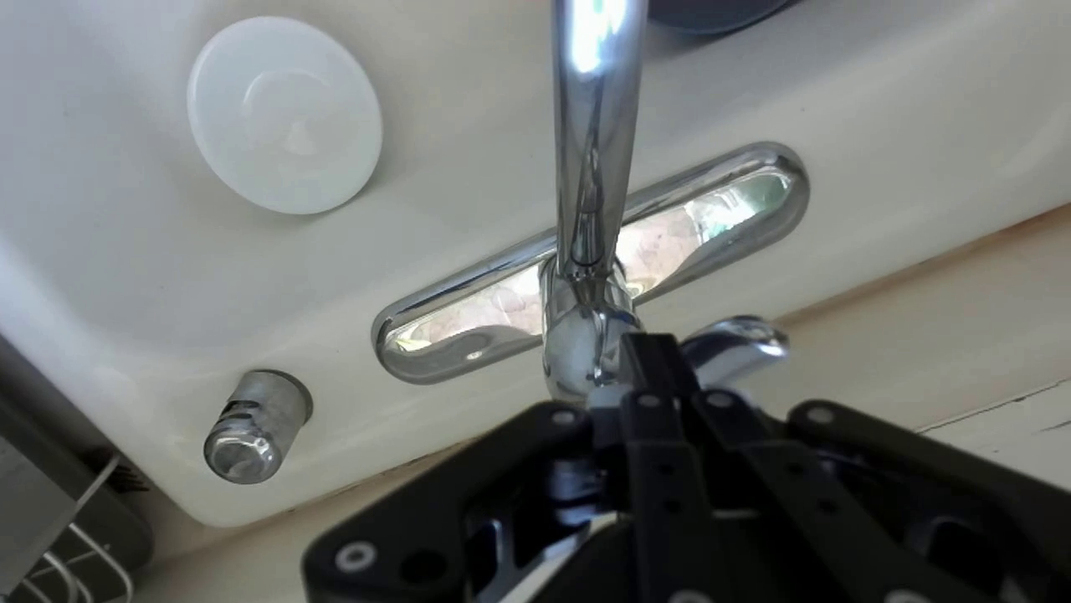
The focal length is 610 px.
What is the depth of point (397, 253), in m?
0.350
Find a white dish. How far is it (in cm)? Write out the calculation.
Location: (280, 95)
Edges: (221, 179), (347, 52)
Size in the image = √((347 - 221)² + (179 - 52)²) = 179 px
Physical size ≈ 13.4 cm
Depth = focal length · physical size / size in the image = 610 · 13.4 / 179 = 45.7 cm
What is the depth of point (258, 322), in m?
0.364
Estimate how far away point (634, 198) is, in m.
0.321
